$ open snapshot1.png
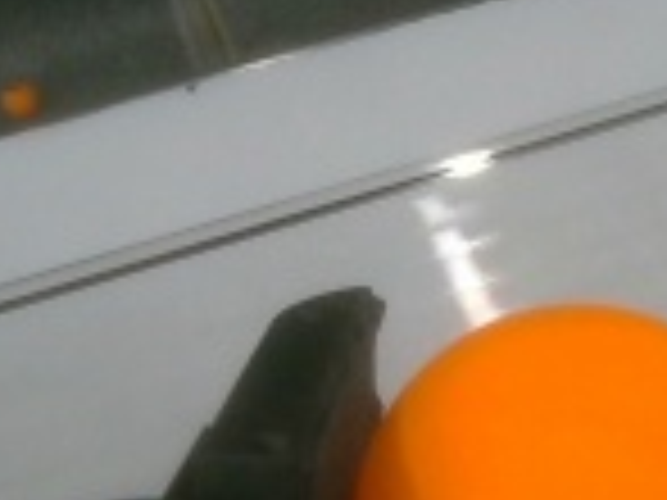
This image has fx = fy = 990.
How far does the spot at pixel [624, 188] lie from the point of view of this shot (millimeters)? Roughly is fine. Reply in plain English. From the viewpoint of this photo, the spot at pixel [624, 188] is 233mm away.
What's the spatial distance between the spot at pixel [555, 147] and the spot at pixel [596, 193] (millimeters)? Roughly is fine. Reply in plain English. The distance separating the spot at pixel [555, 147] and the spot at pixel [596, 193] is roughly 82mm.
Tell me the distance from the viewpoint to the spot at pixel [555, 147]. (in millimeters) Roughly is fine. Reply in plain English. From where the picture was taken, the spot at pixel [555, 147] is about 156mm away.
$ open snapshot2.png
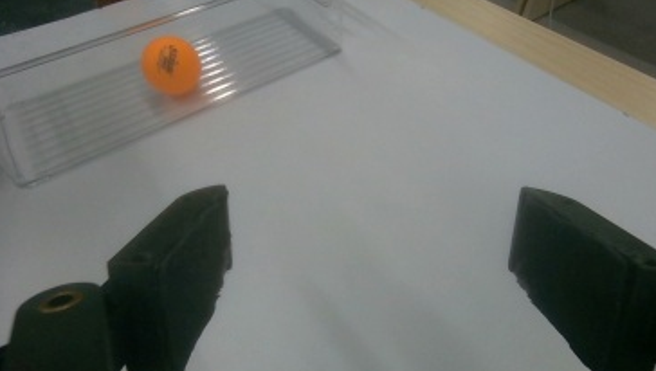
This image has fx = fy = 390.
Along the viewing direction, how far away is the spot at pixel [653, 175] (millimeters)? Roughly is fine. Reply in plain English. As far as I can tell, the spot at pixel [653, 175] is 240mm from the camera.
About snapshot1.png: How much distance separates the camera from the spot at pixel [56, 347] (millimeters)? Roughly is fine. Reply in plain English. The spot at pixel [56, 347] is at a depth of 224mm.
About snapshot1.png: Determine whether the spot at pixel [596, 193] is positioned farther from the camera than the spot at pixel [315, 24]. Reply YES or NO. NO
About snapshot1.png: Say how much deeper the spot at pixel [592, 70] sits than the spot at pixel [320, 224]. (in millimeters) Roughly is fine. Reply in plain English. The spot at pixel [592, 70] sits deeper in the scene than the spot at pixel [320, 224], by 113mm.
